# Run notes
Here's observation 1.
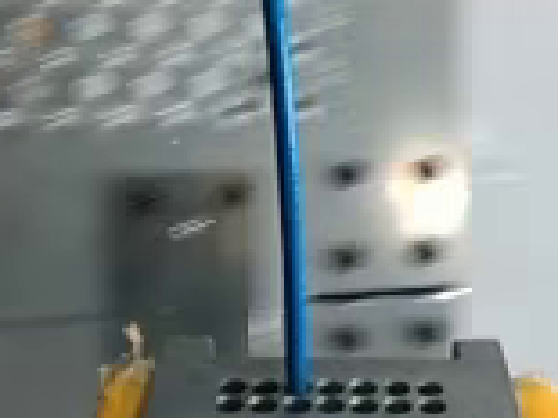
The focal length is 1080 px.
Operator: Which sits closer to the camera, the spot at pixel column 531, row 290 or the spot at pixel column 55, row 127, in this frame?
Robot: The spot at pixel column 55, row 127, it seems.
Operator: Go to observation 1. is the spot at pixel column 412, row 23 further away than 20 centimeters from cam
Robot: yes
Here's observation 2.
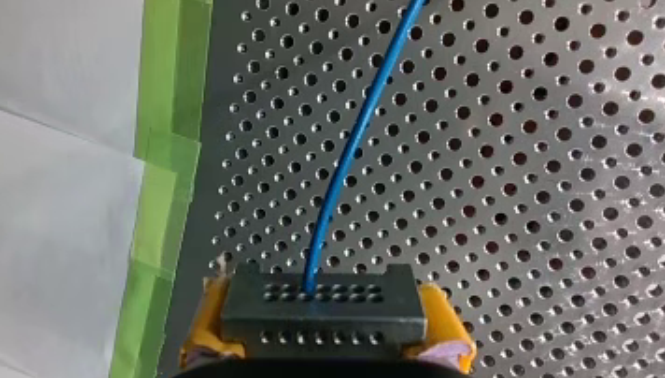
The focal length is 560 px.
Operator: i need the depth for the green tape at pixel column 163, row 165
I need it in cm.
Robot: Its depth is about 41.4 centimeters.
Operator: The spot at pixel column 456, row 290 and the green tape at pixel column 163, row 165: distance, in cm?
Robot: Around 22.9 centimeters.
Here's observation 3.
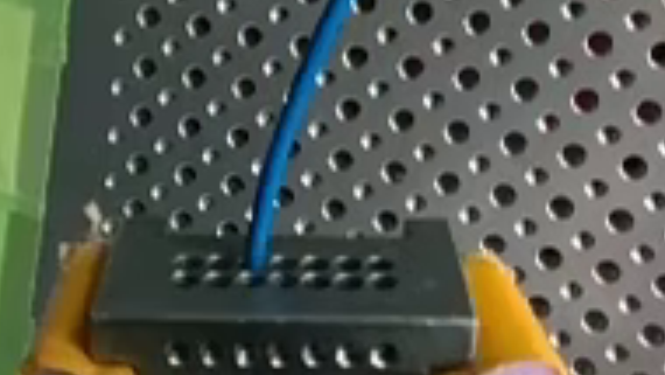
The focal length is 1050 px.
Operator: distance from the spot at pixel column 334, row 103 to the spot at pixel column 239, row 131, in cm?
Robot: Somewhere around 4.1 centimeters.
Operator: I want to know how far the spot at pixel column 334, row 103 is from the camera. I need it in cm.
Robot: Approximately 38.5 centimeters.
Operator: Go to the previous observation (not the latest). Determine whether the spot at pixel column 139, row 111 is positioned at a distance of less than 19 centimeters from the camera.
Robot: no
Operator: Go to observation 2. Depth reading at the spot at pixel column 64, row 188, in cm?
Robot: Around 44.4 centimeters.
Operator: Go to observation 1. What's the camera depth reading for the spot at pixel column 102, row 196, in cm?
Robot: Roughly 38.1 centimeters from the viewpoint.
